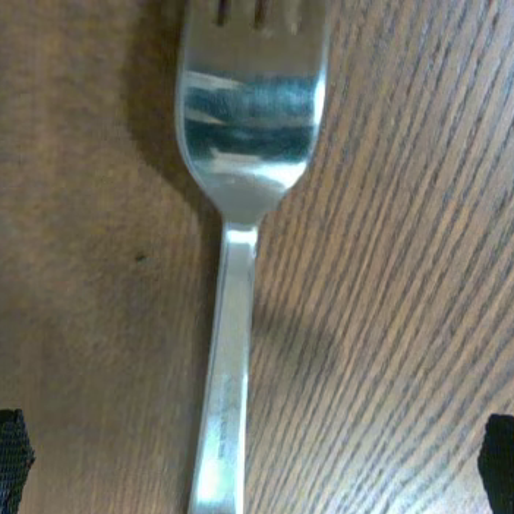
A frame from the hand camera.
jaw tip to the fork at <252, 51> distance: 0.07 meters
